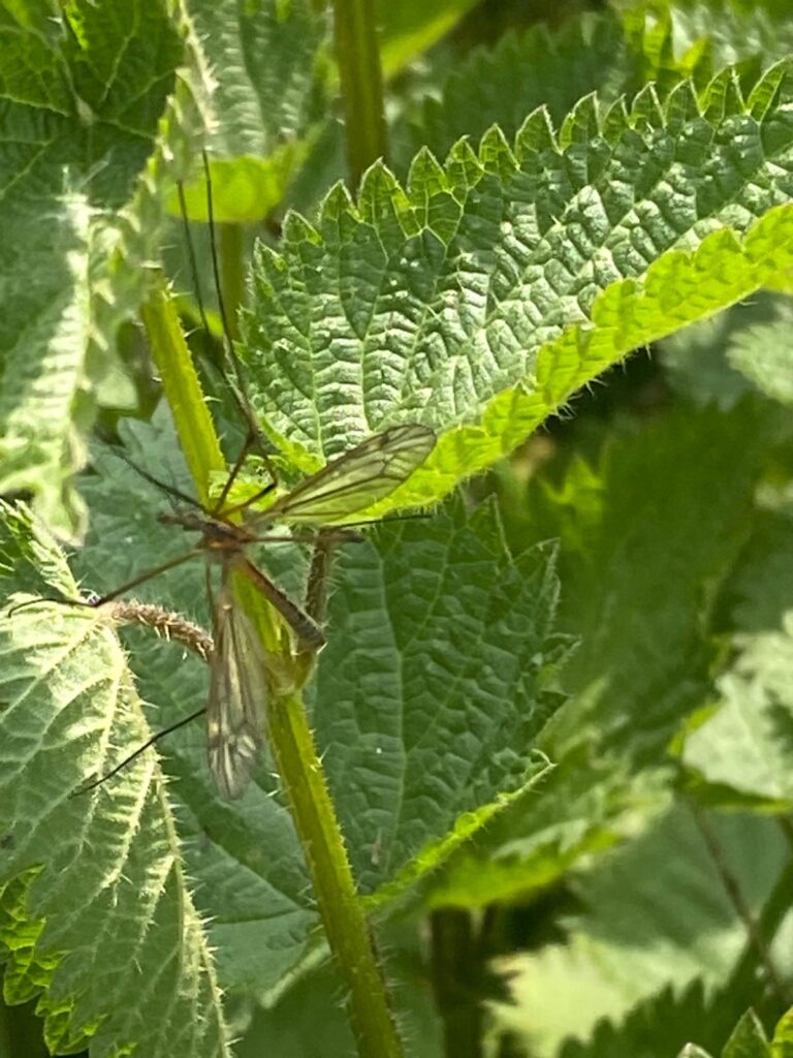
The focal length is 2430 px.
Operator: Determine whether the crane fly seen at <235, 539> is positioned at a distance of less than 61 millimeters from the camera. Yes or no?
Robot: No
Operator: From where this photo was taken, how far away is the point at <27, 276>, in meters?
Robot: Around 0.14 meters
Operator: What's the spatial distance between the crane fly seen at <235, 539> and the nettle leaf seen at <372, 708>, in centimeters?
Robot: Around 3 centimeters
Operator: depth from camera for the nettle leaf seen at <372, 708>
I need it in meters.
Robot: Around 0.18 meters
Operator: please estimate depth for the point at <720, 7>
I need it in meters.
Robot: Around 0.21 meters
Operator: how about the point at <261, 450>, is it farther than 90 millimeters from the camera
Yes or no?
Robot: Yes
